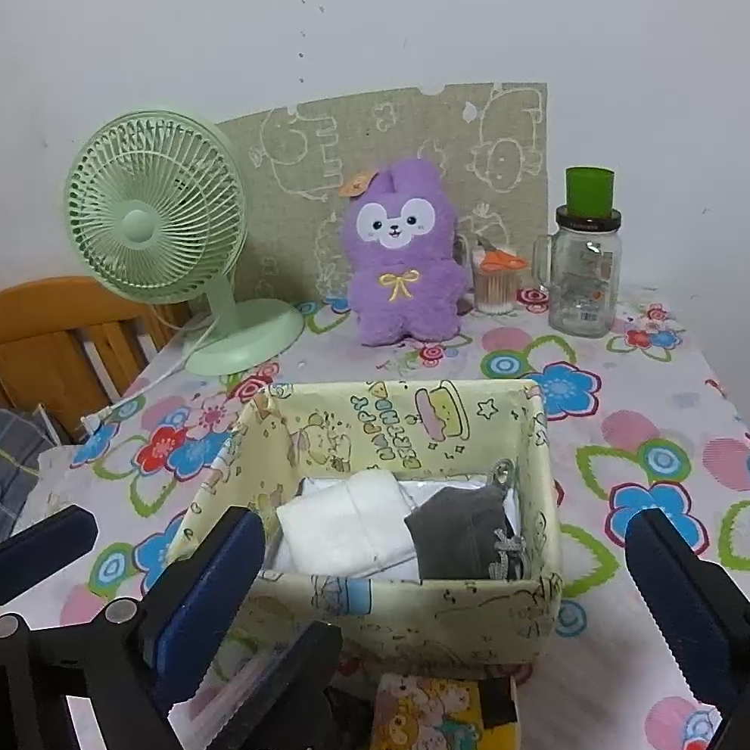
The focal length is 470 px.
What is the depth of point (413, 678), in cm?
21.3
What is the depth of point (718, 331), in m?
0.65
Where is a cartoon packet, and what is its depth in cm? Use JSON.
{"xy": [440, 720], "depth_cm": 19.1}
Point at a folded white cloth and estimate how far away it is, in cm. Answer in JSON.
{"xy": [346, 527], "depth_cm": 28.9}
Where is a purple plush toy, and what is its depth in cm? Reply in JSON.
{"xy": [403, 266], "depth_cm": 49.8}
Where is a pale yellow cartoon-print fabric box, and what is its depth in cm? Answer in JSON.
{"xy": [403, 611], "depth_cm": 18.6}
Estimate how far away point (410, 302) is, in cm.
50.6
